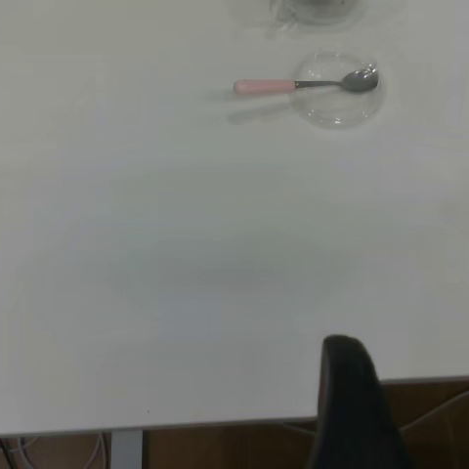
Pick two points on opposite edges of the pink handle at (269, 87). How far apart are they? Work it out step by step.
Physical size ≈ 5.8 cm
Edges: (234, 87), (294, 87)
Apparent size = 294 - 234 = 60 px
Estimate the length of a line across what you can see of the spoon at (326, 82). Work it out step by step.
Physical size ≈ 13.6 cm
Edges: (237, 93), (379, 77)
Apparent size = √((379 - 237)² + (93 - 77)²) = 143 px
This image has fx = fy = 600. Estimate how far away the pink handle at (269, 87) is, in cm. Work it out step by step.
Depth = focal length × physical size / apparent size = 600 × 5.8 / 60 = 58.0 cm
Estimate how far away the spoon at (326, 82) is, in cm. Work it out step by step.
Depth = focal length × physical size / apparent size = 600 × 13.6 / 143 = 57.1 cm
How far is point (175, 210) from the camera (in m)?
0.519
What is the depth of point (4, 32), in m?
0.608
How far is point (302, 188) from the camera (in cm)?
52.6
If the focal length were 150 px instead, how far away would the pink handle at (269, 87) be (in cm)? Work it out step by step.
Depth = focal length × physical size / apparent size = 150 × 5.8 / 60 = 14.5 cm
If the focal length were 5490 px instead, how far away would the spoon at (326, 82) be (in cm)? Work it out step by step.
Depth = focal length × physical size / apparent size = 5490 × 13.6 / 143 = 522.1 cm
